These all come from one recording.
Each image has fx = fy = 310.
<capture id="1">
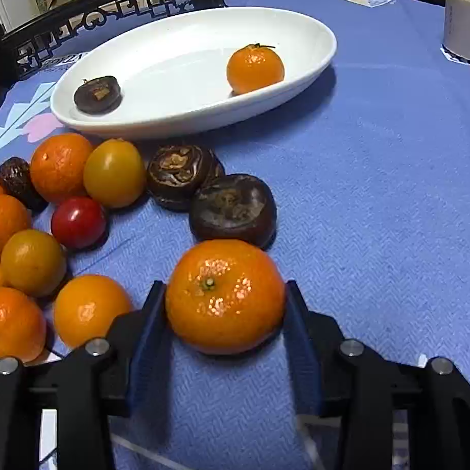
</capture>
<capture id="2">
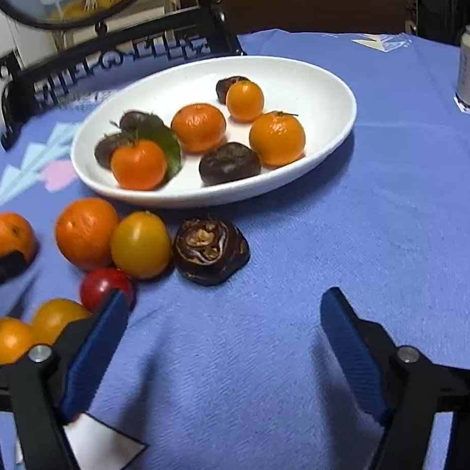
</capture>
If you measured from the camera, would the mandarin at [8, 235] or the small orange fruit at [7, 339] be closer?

Between the mandarin at [8, 235] and the small orange fruit at [7, 339], the lens is nearest to the small orange fruit.

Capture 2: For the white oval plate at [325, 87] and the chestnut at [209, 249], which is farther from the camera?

Of the pair the white oval plate at [325, 87] and the chestnut at [209, 249], the one farther out is the white oval plate.

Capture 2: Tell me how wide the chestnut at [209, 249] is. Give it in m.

In reality, the chestnut at [209, 249] is 0.043 meters wide.

